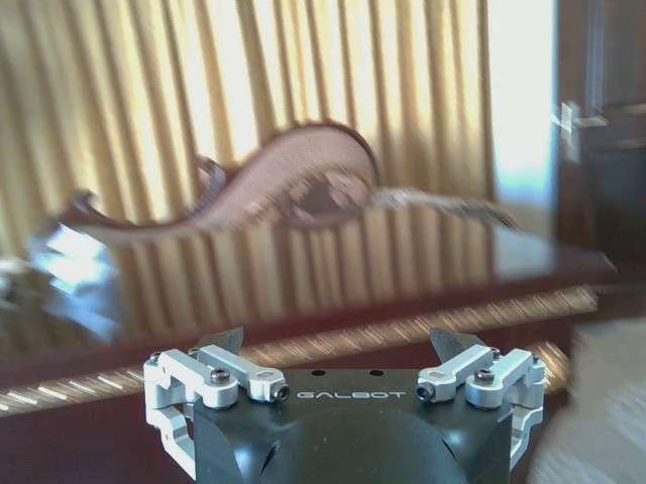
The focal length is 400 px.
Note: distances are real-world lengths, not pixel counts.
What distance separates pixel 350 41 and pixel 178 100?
3.534 feet

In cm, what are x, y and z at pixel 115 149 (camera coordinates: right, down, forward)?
(-116.9, -54.7, 226.2)

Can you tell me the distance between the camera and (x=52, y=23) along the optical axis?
2.088m

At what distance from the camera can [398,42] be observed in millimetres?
2406

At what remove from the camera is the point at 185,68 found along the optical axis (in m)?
2.219

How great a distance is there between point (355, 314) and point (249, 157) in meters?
1.659

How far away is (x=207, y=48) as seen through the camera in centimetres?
221.3

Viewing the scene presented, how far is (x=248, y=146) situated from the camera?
2.303 metres

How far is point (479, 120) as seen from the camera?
100.20 inches

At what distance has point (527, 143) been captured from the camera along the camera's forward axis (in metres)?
1.891

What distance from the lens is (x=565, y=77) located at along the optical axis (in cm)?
162.2

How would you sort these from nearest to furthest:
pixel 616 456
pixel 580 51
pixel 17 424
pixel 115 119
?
pixel 17 424, pixel 616 456, pixel 580 51, pixel 115 119

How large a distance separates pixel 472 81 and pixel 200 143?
5.706 feet

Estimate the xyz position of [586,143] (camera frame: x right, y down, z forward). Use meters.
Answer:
(1.130, -0.426, 1.652)

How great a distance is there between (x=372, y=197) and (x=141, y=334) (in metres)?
1.465

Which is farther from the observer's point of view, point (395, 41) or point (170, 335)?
point (395, 41)

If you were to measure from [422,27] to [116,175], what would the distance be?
2.041 metres

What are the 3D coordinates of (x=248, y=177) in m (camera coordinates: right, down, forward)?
(-0.328, -0.314, 1.861)

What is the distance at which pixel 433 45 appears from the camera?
2.438 metres

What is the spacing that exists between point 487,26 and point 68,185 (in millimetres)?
2679

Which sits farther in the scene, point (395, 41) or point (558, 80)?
point (395, 41)

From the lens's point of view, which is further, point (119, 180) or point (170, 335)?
point (119, 180)

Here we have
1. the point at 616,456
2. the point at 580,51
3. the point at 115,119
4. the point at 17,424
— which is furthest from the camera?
the point at 115,119
